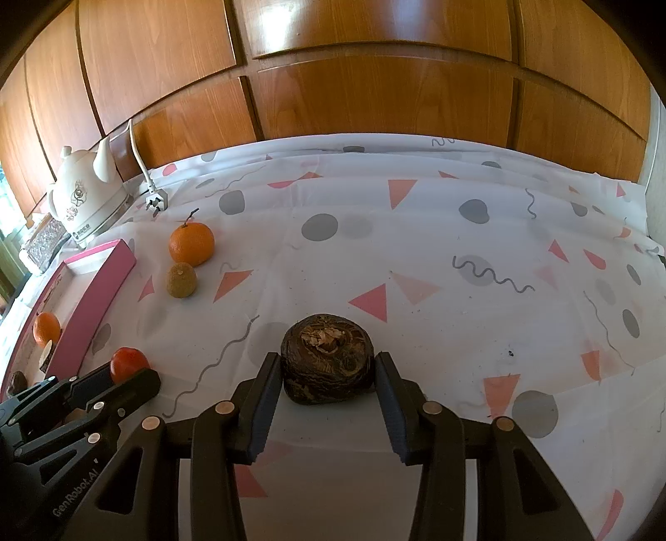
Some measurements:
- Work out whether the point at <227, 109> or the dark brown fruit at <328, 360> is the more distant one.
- the point at <227, 109>
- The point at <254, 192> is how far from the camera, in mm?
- ~225 millimetres
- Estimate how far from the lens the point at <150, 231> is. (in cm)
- ~22.5 centimetres
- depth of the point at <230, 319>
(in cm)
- ~15.5 centimetres
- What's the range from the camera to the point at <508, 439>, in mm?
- ~53 millimetres
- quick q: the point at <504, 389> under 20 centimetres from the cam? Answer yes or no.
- yes
